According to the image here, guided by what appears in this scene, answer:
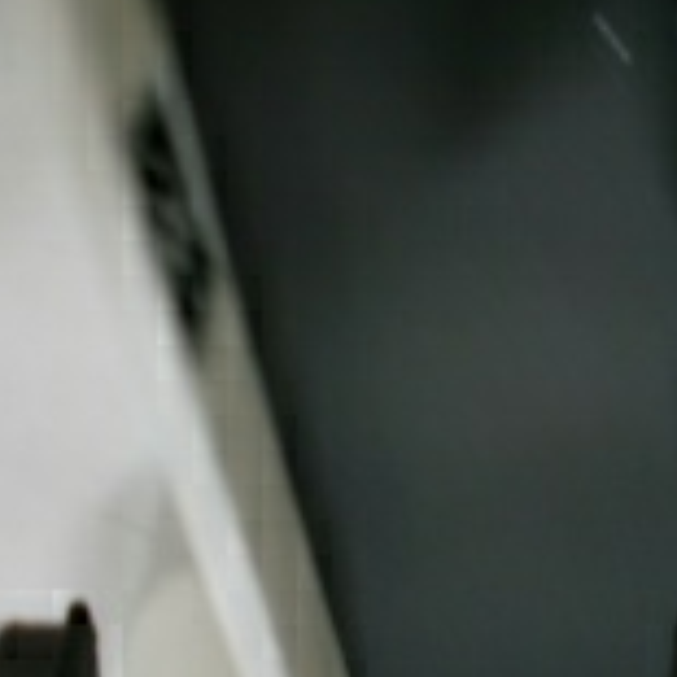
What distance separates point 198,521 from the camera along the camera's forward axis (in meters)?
0.130

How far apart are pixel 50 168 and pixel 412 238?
0.201ft

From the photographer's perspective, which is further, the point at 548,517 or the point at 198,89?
the point at 548,517

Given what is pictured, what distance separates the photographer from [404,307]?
0.124 metres

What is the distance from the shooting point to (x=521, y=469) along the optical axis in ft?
0.435

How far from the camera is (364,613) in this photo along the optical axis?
0.467ft

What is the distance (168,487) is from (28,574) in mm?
30

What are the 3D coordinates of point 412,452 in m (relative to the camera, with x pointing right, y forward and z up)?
(0.014, 0.131, -0.012)

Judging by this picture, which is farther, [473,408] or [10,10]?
[473,408]

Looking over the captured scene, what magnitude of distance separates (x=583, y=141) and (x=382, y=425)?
0.046m

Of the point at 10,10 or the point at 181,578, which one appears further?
the point at 181,578

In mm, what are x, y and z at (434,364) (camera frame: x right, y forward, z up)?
(18, 126, -3)

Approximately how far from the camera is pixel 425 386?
12.8 centimetres

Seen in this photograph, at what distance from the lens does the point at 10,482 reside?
13.0cm

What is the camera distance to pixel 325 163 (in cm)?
11.8

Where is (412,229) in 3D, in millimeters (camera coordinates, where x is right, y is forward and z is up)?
(13, 121, 11)

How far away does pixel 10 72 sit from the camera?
108mm

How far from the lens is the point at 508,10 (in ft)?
0.367

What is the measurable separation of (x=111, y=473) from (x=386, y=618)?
0.057 metres

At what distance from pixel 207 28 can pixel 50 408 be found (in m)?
0.050
